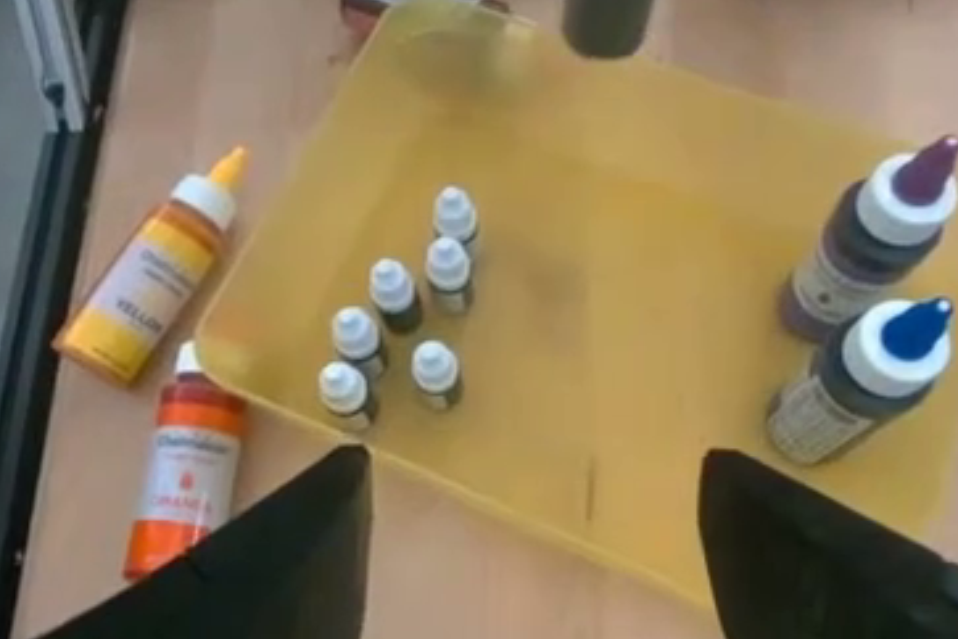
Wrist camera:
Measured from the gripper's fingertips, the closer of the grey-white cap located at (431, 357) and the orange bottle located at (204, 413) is the grey-white cap.
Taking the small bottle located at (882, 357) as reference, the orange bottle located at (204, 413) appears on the left side in the photo.
